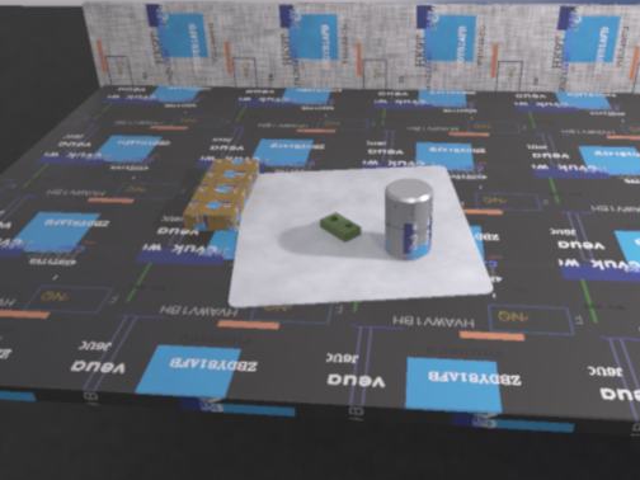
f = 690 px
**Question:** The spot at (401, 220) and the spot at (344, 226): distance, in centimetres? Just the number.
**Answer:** 13

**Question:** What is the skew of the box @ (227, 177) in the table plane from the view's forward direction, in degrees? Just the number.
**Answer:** 9

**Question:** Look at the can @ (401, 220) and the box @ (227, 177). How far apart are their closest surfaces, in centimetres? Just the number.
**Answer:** 26

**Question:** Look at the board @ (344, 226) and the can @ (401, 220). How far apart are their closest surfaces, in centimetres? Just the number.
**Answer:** 5

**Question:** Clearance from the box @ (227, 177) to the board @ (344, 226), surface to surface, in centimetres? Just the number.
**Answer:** 14

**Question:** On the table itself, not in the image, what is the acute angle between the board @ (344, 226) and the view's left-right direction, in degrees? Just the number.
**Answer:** 52

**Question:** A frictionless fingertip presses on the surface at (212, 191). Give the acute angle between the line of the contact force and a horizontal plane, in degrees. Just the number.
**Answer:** 90

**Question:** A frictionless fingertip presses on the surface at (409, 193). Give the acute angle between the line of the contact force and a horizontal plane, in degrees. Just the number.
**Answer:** 88

